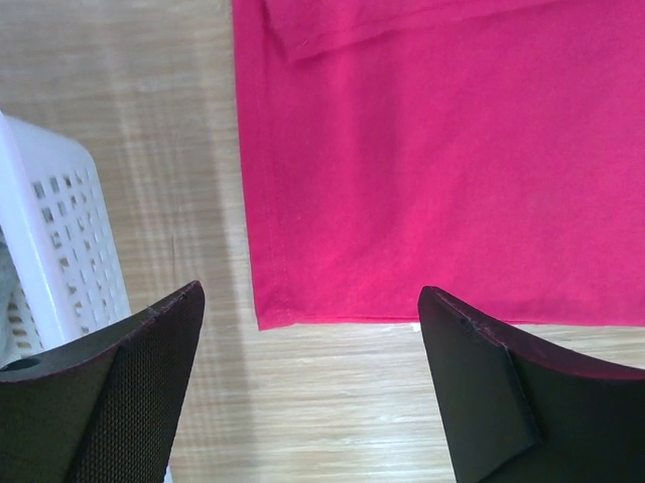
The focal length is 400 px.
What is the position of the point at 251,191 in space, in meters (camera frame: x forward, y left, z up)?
(0.229, 0.042, 0.030)

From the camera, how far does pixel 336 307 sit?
249 millimetres

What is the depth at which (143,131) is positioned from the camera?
8.69 inches

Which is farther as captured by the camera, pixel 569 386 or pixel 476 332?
pixel 476 332

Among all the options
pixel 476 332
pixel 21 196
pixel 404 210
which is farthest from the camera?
pixel 404 210

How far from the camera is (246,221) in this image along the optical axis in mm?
235

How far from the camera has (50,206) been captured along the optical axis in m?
0.16

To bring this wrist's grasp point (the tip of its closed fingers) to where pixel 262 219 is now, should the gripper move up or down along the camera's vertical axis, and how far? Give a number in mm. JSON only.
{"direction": "up", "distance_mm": 32}

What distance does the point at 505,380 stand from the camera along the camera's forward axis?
0.268 feet

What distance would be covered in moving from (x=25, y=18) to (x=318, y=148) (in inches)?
6.55

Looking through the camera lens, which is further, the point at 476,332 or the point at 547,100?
the point at 547,100

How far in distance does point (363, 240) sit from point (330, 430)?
0.14 metres

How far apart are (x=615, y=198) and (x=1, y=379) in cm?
28.0

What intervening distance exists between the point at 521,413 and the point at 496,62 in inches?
7.49

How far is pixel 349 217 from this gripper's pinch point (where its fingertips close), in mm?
92

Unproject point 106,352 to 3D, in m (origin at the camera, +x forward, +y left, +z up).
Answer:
(0.082, 0.045, -0.023)

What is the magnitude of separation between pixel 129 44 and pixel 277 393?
0.757ft

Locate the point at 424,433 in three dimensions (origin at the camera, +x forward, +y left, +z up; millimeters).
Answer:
(281, -72, -136)

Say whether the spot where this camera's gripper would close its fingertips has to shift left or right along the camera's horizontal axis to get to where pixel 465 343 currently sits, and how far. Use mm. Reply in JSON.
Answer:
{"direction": "right", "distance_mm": 40}

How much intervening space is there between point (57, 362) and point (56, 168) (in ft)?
0.42

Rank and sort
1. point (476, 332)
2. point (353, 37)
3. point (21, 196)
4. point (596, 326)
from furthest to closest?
point (596, 326) → point (353, 37) → point (21, 196) → point (476, 332)

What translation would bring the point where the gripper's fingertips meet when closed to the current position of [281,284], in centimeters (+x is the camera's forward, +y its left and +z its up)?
(9.4, 2.2, -0.7)

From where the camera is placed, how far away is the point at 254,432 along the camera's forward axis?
0.28m

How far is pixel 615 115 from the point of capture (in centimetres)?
21.3

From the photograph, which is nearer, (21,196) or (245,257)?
(21,196)

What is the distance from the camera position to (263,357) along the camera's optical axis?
0.866 feet

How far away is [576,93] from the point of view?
0.689 ft
